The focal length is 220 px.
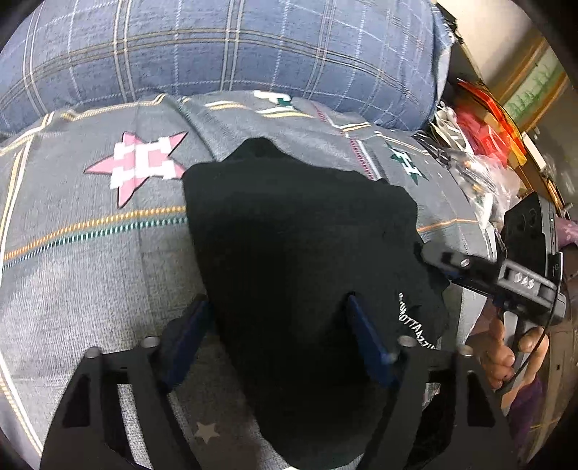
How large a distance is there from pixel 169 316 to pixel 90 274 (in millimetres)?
57

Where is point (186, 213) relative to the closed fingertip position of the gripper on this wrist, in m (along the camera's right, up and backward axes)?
(-0.058, 0.050, -0.002)

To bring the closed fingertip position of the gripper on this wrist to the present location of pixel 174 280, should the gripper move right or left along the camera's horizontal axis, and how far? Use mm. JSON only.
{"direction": "left", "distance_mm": 60}

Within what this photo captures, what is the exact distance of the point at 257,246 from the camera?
0.12m

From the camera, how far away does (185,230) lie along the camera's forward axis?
0.435 ft

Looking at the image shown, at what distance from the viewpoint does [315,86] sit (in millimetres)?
320

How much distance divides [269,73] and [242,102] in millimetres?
85

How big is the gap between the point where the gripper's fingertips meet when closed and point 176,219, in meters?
0.08

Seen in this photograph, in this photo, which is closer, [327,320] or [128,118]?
[327,320]

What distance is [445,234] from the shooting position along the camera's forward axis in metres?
0.27

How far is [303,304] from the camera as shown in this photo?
10.7cm

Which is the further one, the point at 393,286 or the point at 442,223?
the point at 442,223

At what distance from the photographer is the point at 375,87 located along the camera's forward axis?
352 mm

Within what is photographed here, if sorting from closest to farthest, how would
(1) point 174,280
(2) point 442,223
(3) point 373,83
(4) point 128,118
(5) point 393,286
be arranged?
(1) point 174,280, (5) point 393,286, (4) point 128,118, (2) point 442,223, (3) point 373,83

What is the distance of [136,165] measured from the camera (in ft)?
0.46

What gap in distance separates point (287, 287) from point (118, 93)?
1.033 ft

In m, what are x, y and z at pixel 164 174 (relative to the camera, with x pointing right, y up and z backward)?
(-0.085, 0.046, -0.146)

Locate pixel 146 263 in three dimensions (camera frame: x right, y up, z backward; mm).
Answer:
(-78, -16, -114)

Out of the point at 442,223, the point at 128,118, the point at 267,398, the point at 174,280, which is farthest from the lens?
the point at 442,223

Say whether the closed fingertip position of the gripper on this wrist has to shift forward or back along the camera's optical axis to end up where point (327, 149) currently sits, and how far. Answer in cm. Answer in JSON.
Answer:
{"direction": "forward", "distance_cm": 10.5}

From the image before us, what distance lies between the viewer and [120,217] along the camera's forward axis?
0.390 ft

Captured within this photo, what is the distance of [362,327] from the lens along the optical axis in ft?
0.28

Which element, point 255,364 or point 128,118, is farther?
point 128,118

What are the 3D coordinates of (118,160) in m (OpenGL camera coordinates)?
(-0.130, 0.062, -0.138)

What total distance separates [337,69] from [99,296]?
440 mm

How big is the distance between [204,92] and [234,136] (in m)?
0.15

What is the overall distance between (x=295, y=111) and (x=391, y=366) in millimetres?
324
